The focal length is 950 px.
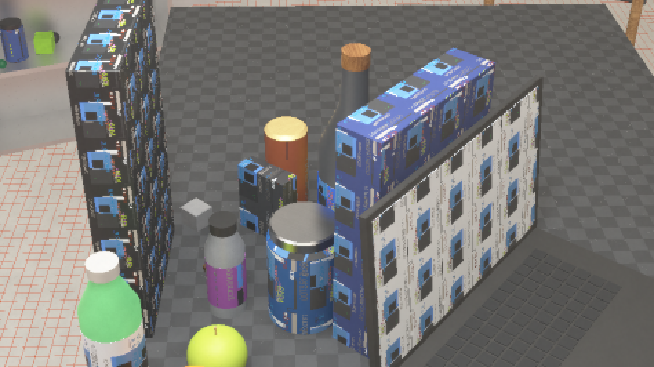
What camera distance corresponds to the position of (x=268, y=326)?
106.4 cm

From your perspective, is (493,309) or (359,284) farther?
(493,309)

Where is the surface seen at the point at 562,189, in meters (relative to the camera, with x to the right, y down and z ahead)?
(0.318, 0.008, 1.282)

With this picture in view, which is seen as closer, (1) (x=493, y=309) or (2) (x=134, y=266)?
(2) (x=134, y=266)

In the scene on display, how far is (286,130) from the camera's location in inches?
45.13

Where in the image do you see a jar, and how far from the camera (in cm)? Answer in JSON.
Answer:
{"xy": [301, 266], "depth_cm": 99.0}

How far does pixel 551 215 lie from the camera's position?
4.051 ft

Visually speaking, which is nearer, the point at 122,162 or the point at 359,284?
the point at 122,162

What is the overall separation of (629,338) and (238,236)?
0.440 meters

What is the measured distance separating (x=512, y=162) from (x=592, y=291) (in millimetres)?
177

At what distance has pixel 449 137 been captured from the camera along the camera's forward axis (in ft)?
3.181

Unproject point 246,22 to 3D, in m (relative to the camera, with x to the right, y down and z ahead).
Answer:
(-0.144, -0.287, 1.687)

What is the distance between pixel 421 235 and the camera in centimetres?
95.8

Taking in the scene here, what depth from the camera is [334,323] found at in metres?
1.036

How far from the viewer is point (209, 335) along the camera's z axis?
971 millimetres

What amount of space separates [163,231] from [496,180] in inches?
15.27

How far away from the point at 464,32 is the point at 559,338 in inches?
30.11

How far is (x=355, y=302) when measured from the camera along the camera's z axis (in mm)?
996

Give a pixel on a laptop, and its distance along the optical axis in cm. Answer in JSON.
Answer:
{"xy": [513, 313], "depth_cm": 106.7}

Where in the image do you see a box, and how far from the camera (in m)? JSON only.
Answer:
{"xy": [124, 140], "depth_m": 0.896}
